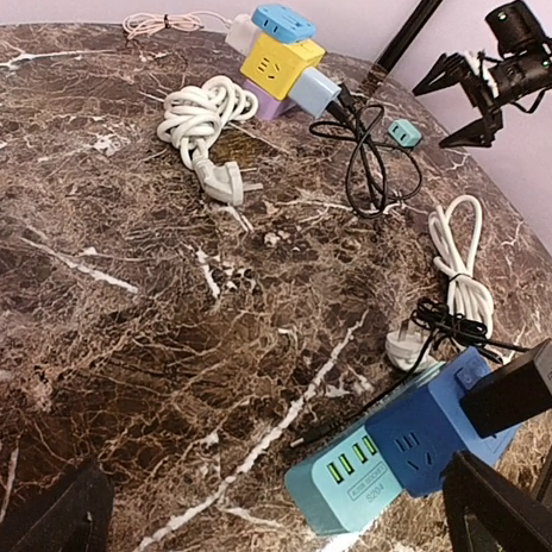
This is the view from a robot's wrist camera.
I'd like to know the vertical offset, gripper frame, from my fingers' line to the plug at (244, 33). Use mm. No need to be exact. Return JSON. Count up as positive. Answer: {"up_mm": 161}
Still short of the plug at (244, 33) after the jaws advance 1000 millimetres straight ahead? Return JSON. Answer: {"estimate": false}
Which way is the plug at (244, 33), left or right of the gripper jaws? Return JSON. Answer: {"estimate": "left"}
